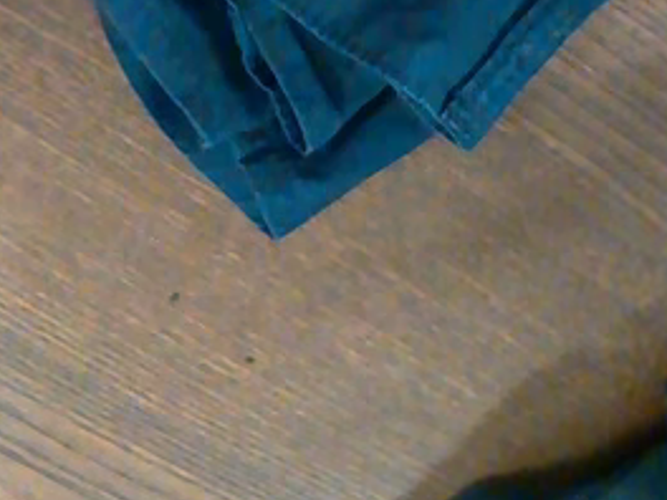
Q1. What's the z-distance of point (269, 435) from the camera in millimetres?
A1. Approx. 254 millimetres.

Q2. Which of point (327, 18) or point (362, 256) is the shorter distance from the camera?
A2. Point (327, 18).

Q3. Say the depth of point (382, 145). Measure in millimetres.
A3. Approx. 240 millimetres.

